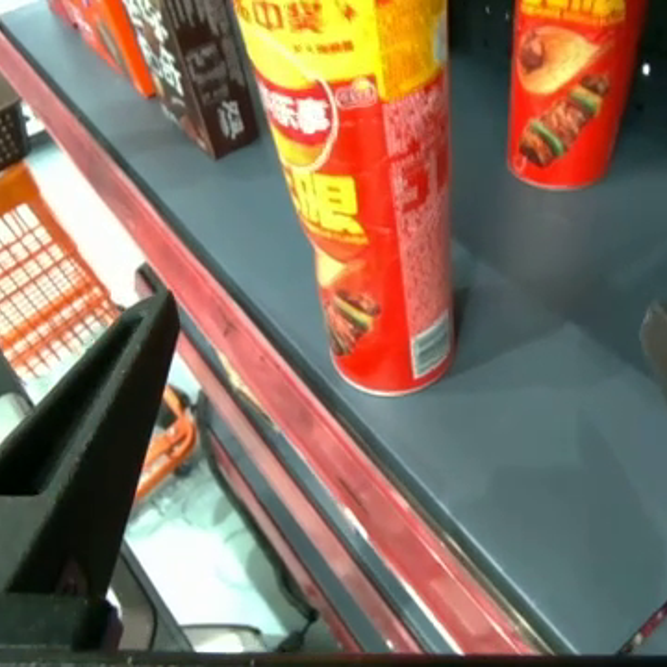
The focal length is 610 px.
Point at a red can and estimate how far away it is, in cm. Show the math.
Position in the image: (573, 62)
Endpoints: (512, 90), (627, 95)
Size in the image = √((627 − 512)² + (95 − 90)²) = 115 px
Actual size ≈ 6.8 cm
Depth = focal length × actual size ÷ size in the image = 610 × 6.8 ÷ 115 = 36.1 cm
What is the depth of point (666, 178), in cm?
38.9
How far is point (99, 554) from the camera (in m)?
0.086
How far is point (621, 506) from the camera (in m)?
0.266
